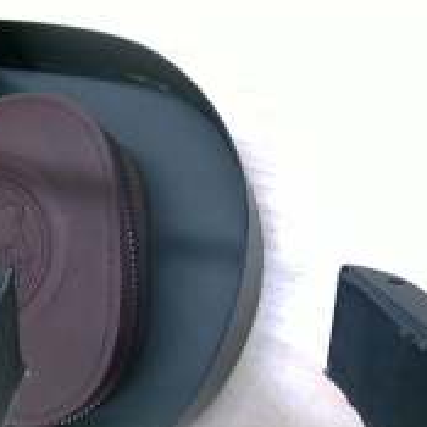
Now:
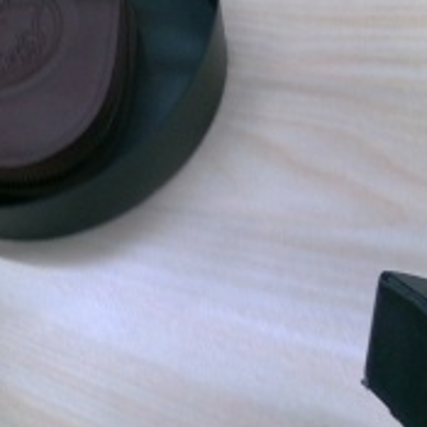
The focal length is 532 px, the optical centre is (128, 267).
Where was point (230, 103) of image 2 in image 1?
[266, 307]
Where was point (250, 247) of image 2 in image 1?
out of view
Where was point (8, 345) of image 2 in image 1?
out of view
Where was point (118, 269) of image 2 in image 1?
out of view
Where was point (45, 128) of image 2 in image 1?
[47, 378]
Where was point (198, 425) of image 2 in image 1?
out of view
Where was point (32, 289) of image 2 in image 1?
out of view
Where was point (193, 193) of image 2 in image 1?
out of view
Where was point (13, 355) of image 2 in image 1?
out of view
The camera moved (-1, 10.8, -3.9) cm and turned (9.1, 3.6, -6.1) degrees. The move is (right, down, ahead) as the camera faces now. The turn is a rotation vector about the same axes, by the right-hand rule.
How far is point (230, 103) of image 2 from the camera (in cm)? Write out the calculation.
In image 1: (266, 307)
Lens distortion: small
With the camera's turn undone = (266, 307) rotated by (-9.1, -3.6, 6.1) degrees = (224, 405)
Parallax in y = 405 - 103 = 302 px
Pixels from centre = 405 - 267 = 138 px
Depth = (focal length × move down - pixels from centre × move ahead) / parallax = (532 × 10.8 - 138 × (-3.9)) / 302 = (5745.6 - (-538.2)) / 302 = 6283.8 / 302 = 20.8 cm
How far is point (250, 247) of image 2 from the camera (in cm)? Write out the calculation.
In image 1: out of view, so can't triangulate
Depth by eye ≈ 18.4 cm
